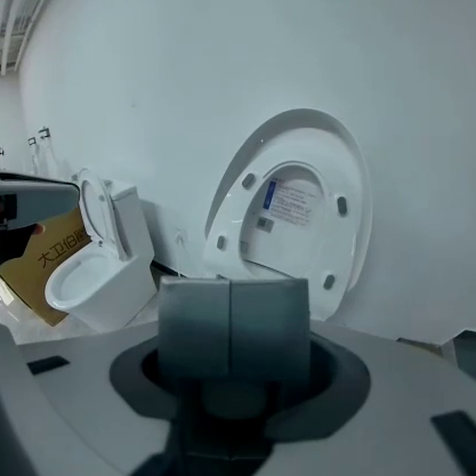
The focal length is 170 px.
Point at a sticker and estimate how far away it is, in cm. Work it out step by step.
Location: (291, 202)
Edges: (269, 193), (314, 207)
Apparent size = √((314 - 269)² + (207 - 193)²) = 47 px
Actual size ≈ 12.3 cm
Distance = focal length · actual size / apparent size = 170 · 12.3 / 47 = 44.5 cm
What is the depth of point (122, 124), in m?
0.634
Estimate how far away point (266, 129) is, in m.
0.379
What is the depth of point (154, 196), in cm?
78.4
